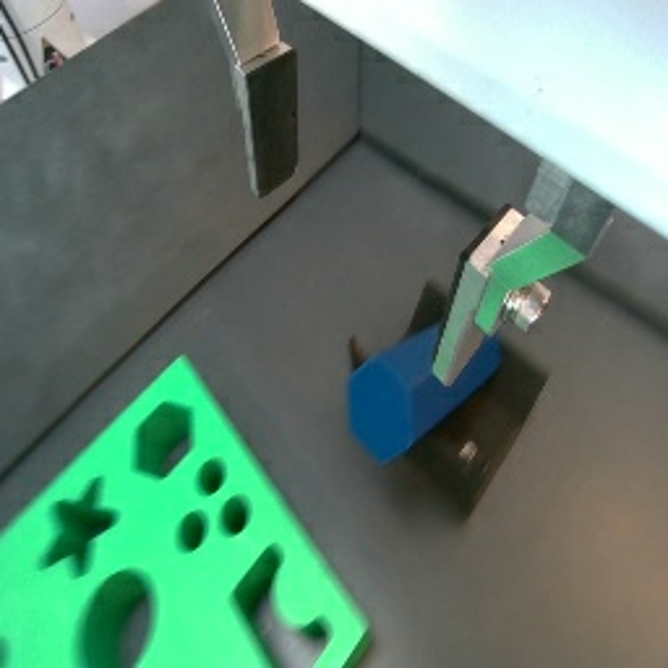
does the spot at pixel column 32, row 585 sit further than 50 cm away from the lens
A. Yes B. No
B
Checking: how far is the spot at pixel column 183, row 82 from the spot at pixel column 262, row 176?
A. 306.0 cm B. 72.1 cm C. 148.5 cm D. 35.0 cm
D
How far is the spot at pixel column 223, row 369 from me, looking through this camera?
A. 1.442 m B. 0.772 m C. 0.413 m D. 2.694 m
C
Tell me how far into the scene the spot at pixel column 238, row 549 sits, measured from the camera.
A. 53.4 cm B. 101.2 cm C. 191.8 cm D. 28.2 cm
D
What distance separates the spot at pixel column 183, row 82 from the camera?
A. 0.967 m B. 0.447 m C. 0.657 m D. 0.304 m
B
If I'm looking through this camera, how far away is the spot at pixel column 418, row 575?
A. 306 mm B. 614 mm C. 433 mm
A
